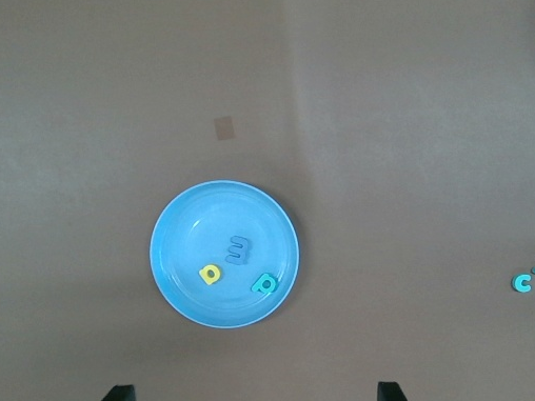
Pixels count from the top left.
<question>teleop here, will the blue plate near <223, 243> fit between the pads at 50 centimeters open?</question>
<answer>yes</answer>
